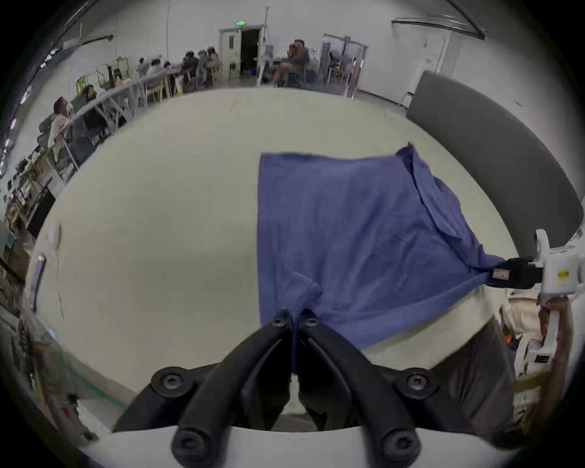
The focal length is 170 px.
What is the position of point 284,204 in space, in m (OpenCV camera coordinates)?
(-0.013, -0.046, 0.266)

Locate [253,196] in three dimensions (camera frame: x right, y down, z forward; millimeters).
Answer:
(-65, -62, 276)

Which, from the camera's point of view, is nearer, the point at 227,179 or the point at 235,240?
the point at 235,240

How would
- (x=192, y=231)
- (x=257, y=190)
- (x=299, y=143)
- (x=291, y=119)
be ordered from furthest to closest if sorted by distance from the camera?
(x=291, y=119)
(x=299, y=143)
(x=257, y=190)
(x=192, y=231)

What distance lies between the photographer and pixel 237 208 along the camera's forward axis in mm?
258

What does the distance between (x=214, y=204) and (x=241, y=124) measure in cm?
35.1

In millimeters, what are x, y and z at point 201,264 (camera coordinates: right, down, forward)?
(-117, 39, 202)

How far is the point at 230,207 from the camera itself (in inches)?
10.13

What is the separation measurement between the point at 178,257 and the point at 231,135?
361 mm

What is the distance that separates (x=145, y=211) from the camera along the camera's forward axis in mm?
234

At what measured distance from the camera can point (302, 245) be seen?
0.239 m

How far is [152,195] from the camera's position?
0.255m

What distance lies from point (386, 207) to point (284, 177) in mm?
201

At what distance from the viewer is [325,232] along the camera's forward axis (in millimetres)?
251

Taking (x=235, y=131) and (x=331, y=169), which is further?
(x=235, y=131)

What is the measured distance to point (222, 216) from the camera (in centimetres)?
24.5

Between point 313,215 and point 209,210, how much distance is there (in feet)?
0.532

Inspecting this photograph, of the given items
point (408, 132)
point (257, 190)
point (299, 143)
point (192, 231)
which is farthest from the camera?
point (408, 132)

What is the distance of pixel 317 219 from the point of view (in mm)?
259

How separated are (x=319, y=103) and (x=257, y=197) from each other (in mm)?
749

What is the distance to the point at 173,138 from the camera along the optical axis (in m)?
0.385

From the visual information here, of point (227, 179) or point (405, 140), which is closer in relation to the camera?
point (227, 179)

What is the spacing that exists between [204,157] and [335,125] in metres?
0.455
